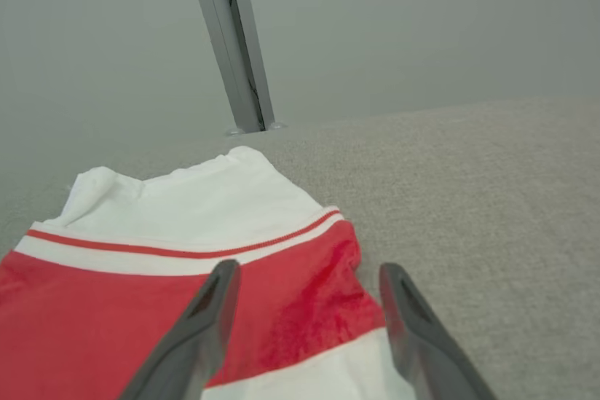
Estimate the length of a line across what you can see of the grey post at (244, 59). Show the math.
Real span ≈ 6.5 cm
Opposite edges: (218, 66), (261, 55)
Span in the image = √((261 - 218)² + (66 - 55)²) = 44 px
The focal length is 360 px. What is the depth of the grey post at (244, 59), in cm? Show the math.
Distance = focal length · real span / span in the image = 360 · 6.5 / 44 = 53.2 cm
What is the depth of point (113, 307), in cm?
15.0
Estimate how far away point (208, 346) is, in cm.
8.1
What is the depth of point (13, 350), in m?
0.137
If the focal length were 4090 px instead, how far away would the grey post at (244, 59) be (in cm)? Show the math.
Distance = focal length · real span / span in the image = 4090 · 6.5 / 44 = 604.2 cm
